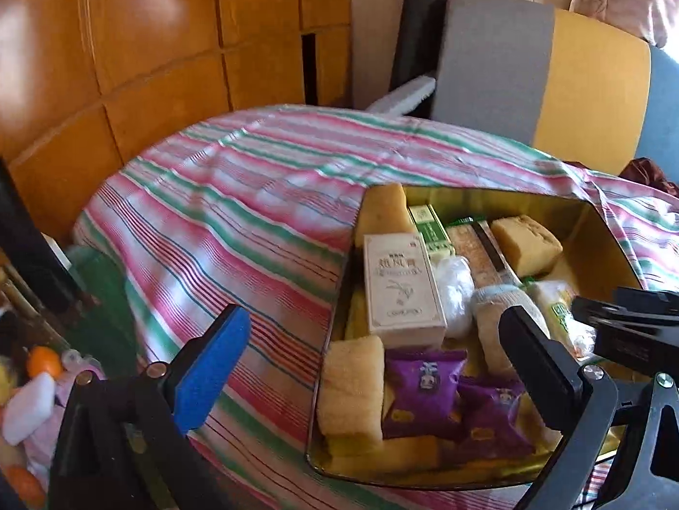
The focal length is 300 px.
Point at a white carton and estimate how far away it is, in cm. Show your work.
Position in the image: (403, 291)
Edges: (365, 295), (436, 284)
Span in pixels = √((436 − 365)² + (295 − 284)²) = 72 px
True span ≈ 5.1 cm
Distance = focal length × true span ÷ span in pixels = 300 × 5.1 ÷ 72 = 21.2 cm
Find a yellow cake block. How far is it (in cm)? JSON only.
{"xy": [525, 238], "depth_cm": 27.0}
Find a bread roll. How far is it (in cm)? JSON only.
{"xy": [352, 393], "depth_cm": 14.2}
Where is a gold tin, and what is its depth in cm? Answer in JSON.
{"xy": [615, 247], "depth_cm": 23.5}
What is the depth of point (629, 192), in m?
0.430
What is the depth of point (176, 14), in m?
0.492
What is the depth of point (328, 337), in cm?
17.6
